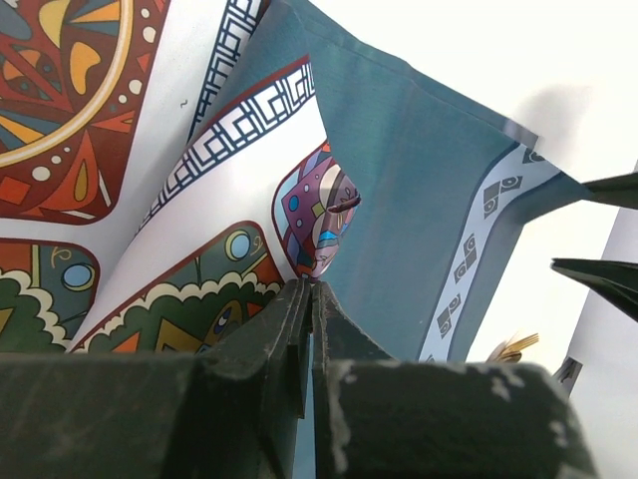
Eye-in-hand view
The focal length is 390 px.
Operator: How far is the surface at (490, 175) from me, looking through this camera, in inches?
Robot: Close to 11.0 in.
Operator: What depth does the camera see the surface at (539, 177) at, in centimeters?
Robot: It's 28.8 cm away.
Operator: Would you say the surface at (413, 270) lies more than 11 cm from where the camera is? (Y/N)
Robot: Y.
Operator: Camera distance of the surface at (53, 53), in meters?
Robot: 0.103 m or so.
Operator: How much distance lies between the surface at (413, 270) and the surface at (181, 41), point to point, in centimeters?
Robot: 18.9 cm
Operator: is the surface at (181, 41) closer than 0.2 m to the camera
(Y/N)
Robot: Y.
